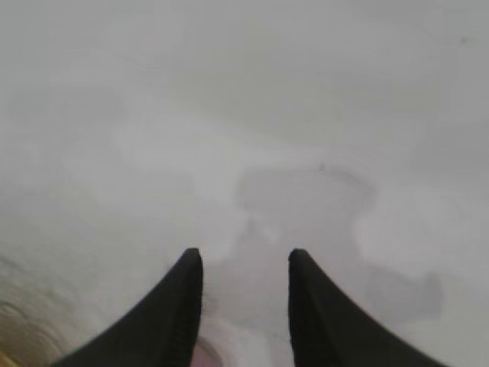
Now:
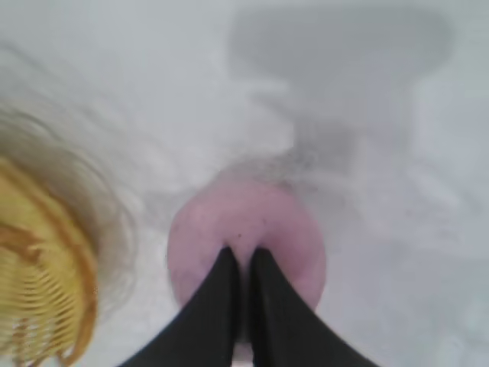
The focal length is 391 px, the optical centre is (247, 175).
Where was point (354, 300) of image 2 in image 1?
out of view
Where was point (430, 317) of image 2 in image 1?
out of view
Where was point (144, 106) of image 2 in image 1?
out of view
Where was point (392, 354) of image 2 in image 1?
out of view
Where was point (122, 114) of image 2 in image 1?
out of view
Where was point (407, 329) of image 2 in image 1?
out of view
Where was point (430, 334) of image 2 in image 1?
out of view
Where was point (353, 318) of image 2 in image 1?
out of view
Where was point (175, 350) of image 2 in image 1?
on the gripper
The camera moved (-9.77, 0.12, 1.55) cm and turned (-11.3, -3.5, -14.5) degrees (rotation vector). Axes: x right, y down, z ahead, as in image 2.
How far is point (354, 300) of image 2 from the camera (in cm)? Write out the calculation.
In image 1: out of view, so can't triangulate
Estimated depth ≈ 22.7 cm
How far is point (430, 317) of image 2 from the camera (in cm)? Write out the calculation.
In image 1: out of view, so can't triangulate
Estimated depth ≈ 21.8 cm
